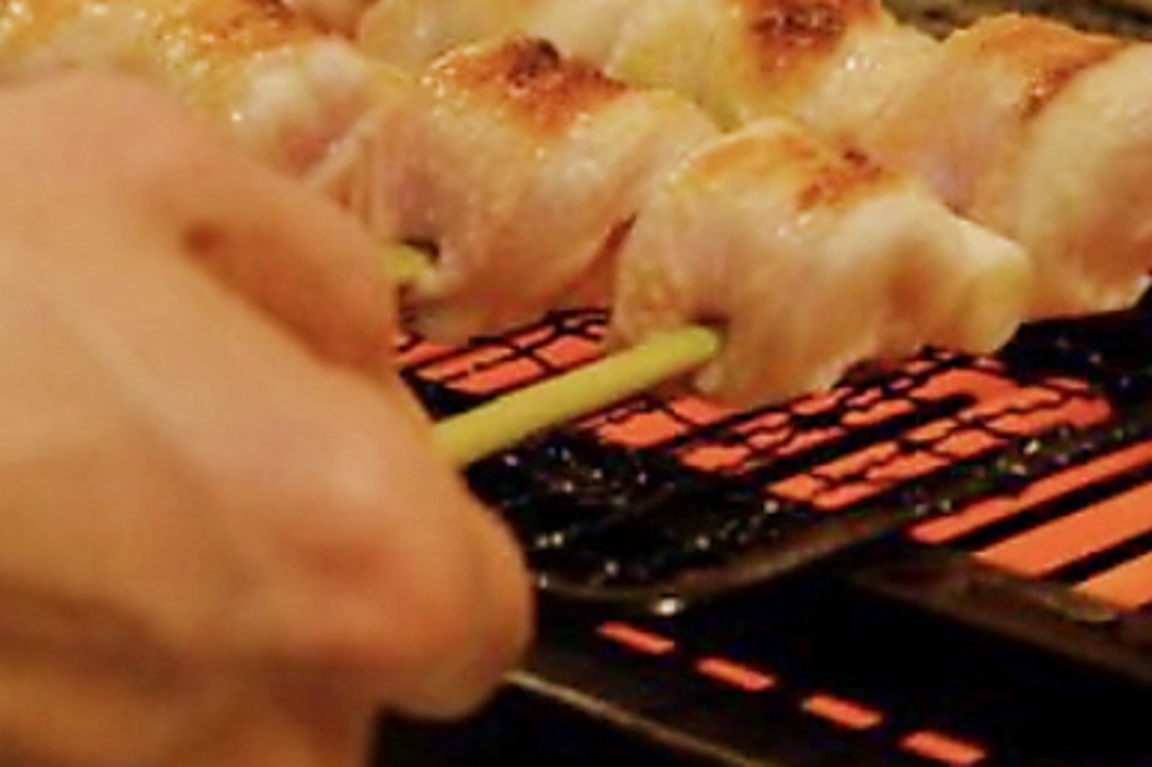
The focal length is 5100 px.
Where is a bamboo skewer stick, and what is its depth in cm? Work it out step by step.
Position in the image: (556, 389)
Opposite edges: (437, 425), (717, 350)
Span in the image = sqrt((717 - 437)^2 + (425 - 350)^2) = 290 px
True span ≈ 4.0 cm
Distance = focal length * true span / span in the image = 5100 * 4.0 / 290 = 70.3 cm
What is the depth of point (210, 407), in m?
0.563
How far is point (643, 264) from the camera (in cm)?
77.1
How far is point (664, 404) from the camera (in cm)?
77.2
